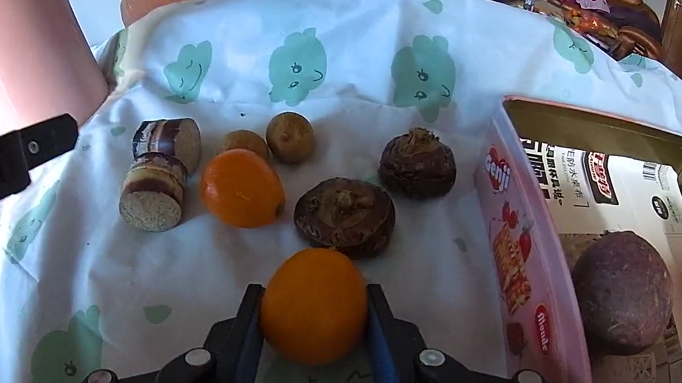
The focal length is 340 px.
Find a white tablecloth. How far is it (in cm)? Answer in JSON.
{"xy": [351, 62], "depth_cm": 21.0}
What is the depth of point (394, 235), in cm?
14.5
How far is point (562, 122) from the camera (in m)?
0.140
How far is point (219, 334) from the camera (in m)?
0.090
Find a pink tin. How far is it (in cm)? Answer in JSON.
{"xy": [517, 269], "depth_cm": 10.7}
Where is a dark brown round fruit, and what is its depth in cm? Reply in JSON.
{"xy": [344, 217], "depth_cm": 13.2}
